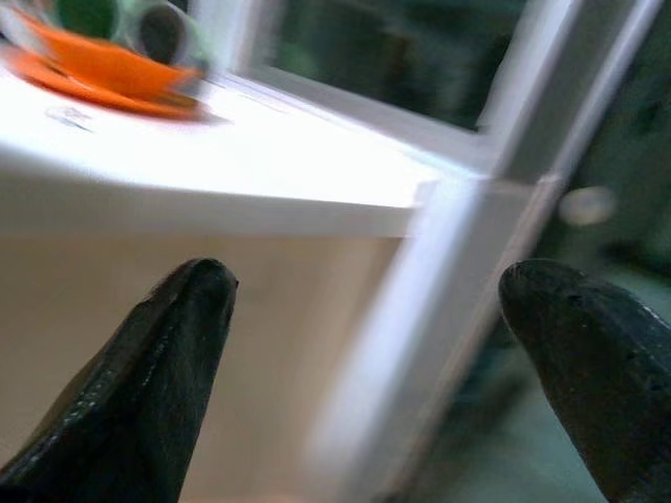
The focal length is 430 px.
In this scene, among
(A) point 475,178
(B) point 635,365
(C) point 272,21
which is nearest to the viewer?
(B) point 635,365

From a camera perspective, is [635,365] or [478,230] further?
[478,230]

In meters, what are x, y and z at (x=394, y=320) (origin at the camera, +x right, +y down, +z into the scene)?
(0.073, 0.087, 0.508)

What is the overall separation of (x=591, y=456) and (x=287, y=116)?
760mm

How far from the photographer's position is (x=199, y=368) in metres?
0.081

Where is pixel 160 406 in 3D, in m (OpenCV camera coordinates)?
(-0.026, 0.024, 0.064)

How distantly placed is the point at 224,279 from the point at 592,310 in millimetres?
73

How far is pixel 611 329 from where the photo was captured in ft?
0.220

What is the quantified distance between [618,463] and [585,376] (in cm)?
1.3

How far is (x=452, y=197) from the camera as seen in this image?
0.459 metres

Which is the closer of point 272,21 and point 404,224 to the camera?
point 404,224

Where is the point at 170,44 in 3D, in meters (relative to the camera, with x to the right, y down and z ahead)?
(-0.209, -0.260, 0.537)

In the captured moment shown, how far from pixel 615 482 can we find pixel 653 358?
0.075 ft

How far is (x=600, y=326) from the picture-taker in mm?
69

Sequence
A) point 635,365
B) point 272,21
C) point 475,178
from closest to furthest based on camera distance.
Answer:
point 635,365, point 475,178, point 272,21

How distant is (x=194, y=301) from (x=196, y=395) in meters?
0.018

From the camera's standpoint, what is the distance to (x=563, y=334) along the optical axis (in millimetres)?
77

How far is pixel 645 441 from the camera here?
6.2 centimetres

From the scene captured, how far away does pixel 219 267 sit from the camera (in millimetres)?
95

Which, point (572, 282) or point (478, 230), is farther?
point (478, 230)

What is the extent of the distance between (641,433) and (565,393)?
16mm

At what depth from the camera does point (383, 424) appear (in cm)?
56.8

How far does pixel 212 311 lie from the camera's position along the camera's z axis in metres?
0.088
